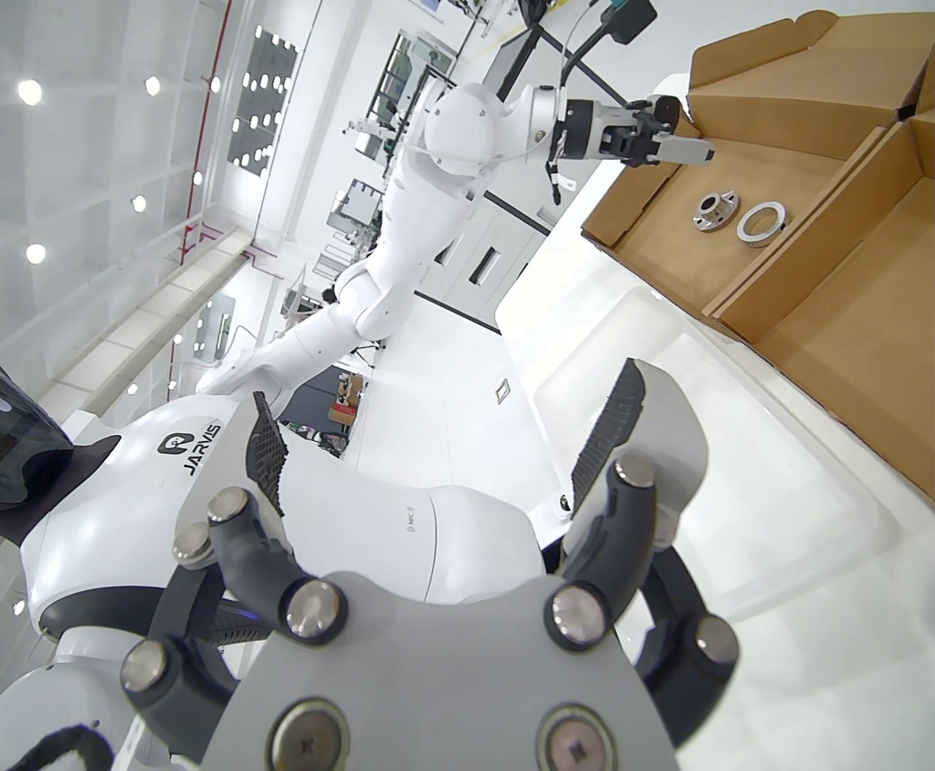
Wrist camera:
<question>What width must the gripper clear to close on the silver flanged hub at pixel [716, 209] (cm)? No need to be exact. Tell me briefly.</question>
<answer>It's about 6 centimeters across.</answer>
